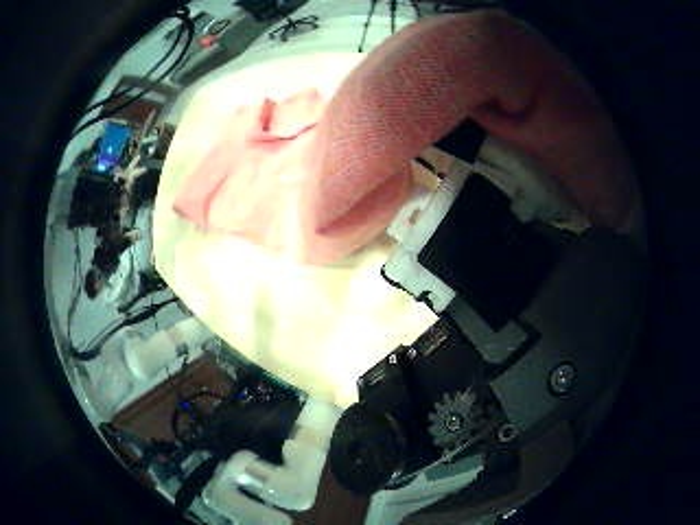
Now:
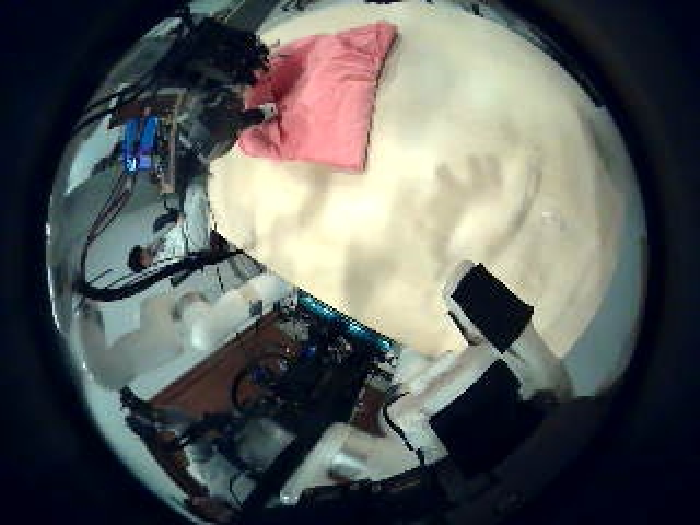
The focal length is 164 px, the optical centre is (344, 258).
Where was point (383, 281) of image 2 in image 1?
[276, 338]
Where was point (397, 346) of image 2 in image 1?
[305, 392]
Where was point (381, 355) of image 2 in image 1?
[295, 399]
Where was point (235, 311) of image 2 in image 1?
[165, 350]
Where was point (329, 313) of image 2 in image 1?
[247, 360]
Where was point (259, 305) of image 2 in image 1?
[183, 346]
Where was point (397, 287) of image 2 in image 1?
[287, 345]
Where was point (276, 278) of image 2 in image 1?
[201, 325]
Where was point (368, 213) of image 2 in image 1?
[260, 283]
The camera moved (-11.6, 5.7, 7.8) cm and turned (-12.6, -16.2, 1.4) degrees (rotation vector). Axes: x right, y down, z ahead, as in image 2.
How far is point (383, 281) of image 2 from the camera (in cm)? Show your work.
In image 1: (276, 338)
Lens distortion: too large to triangulate
Depth ≈ 29.9 cm
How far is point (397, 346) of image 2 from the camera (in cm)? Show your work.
In image 1: (305, 392)
Lens distortion: too large to triangulate
Depth ≈ 38.1 cm
